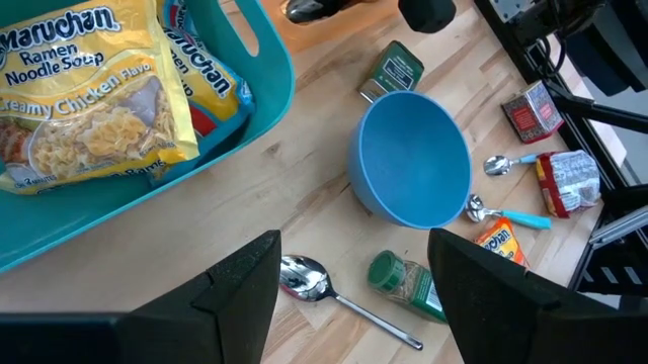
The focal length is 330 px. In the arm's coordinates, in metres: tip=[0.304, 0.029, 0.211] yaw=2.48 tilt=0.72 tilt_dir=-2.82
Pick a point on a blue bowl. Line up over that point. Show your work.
Blue bowl: at (410, 175)
Going straight down, the gripper lands at: (232, 255)
Offset right in the image ≈ 0.209 m
Offset up in the image ≈ 0.099 m
Image right, in the arm's axes = (cos(yaw), sin(yaw)) = (cos(2.48), sin(2.48)) = (-0.789, 0.614)
Image up, in the arm's axes = (-sin(yaw), cos(yaw)) = (-0.614, -0.789)
Move = offset right × image right + offset up × image up = 0.209 × (-0.789, 0.614) + 0.099 × (-0.614, -0.789) = (-0.226, 0.050) m
Goal = tip + move = (0.304, 0.029) + (-0.226, 0.050) = (0.078, 0.079) m
Length of the move = √((-0.226)² + 0.050²) = 0.231 m
Already lined up (within 0.02 m)? 0.231 ≥ 0.02, so no
